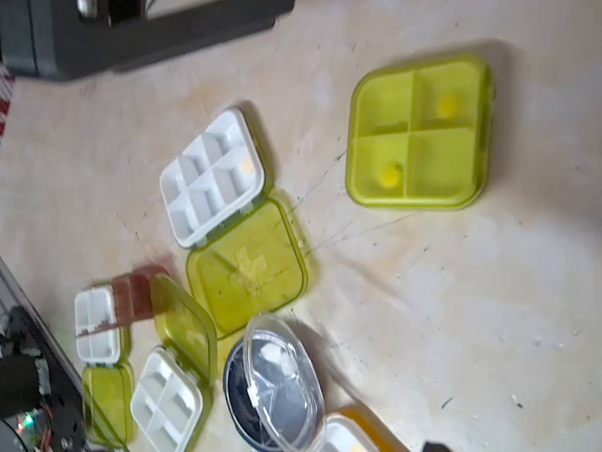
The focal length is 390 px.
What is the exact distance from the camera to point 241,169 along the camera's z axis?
0.274 m

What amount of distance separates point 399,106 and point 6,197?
21.24 inches

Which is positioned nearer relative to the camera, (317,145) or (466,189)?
(466,189)

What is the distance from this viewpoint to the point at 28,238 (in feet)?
1.515

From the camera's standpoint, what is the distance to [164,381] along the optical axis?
293 mm

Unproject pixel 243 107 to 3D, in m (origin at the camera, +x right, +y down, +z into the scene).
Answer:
(-0.044, -0.082, 0.298)

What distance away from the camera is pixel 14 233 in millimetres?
485

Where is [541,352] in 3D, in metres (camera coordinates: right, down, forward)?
(0.112, 0.056, 0.193)

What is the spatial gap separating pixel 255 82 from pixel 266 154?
0.171 feet

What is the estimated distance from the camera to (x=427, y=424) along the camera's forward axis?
0.214 m

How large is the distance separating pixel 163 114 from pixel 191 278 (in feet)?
0.461

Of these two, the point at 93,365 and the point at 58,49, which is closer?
the point at 58,49

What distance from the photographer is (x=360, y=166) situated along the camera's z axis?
22.7 cm

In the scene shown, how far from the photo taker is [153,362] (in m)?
0.302

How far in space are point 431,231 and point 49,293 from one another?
0.425 meters

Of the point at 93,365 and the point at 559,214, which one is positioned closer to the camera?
the point at 559,214

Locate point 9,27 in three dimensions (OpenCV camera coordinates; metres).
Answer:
(-0.082, -0.052, 0.106)

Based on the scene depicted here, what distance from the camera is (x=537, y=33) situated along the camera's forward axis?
209 mm

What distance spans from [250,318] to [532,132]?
0.188 m

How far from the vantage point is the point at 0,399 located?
355 millimetres

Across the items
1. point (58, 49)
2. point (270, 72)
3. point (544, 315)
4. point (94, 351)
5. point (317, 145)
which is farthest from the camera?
point (94, 351)

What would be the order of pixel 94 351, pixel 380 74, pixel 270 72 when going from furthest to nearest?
pixel 94 351 → pixel 270 72 → pixel 380 74

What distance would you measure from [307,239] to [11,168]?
18.44 inches
